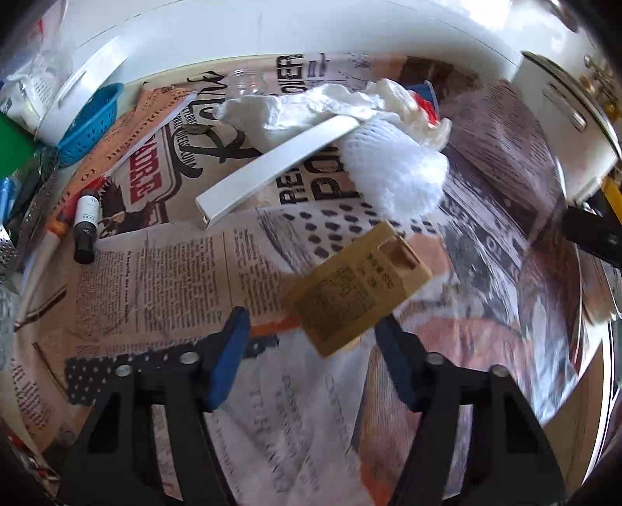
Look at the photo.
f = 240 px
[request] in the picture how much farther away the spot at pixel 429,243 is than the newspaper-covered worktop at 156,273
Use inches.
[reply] From the camera, the spot at pixel 429,243 is more distant than the newspaper-covered worktop at 156,273 by 1.4 in.
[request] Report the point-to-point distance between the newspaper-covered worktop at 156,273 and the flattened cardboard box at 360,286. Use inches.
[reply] The actual distance between the newspaper-covered worktop at 156,273 and the flattened cardboard box at 360,286 is close to 5.4 in.
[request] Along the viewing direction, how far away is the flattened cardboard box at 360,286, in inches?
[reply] The camera's distance to the flattened cardboard box at 360,286 comes out to 4.1 in.
